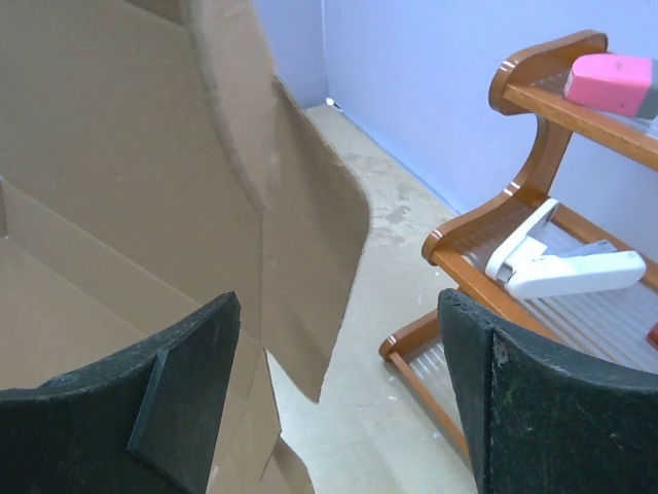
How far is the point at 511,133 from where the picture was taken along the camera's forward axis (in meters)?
0.494

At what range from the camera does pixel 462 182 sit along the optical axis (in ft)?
2.004

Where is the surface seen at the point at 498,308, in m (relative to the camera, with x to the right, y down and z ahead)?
(0.122, 0.042, 0.302)

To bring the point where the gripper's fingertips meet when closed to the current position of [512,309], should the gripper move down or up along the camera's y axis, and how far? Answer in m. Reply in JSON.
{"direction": "down", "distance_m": 0.027}

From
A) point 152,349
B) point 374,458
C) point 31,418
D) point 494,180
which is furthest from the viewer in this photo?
point 494,180

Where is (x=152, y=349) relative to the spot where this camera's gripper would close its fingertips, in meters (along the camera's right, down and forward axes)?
(-0.040, 0.006, -0.059)

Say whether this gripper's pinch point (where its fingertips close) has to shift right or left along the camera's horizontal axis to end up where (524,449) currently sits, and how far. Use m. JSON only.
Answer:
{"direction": "right", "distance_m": 0.039}

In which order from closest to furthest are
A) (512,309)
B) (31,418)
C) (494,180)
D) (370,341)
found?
(31,418), (512,309), (370,341), (494,180)

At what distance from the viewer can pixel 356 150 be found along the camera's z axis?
0.756 metres

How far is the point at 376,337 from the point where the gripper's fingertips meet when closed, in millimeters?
340

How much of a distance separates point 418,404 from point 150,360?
0.380 metres

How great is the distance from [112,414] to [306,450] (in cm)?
36.3

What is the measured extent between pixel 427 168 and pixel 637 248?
34.6 centimetres

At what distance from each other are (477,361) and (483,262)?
25.0 centimetres

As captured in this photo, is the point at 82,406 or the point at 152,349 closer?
the point at 82,406

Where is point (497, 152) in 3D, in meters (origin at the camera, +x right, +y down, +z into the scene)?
(0.211, -0.130, 0.526)

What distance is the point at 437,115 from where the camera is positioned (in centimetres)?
61.2

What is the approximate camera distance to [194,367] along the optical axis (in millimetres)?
107

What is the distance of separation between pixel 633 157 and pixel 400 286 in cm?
33.3

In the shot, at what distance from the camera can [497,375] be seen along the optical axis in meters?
0.092

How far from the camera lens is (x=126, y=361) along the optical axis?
84 millimetres

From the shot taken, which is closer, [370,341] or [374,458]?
[374,458]

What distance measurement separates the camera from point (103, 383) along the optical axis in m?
0.069

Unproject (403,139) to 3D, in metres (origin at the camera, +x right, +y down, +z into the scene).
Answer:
(0.120, -0.200, 0.714)

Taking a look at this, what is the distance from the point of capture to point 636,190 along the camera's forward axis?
382mm

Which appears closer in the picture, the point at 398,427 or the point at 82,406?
the point at 82,406

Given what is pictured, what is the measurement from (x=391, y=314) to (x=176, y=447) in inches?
16.44
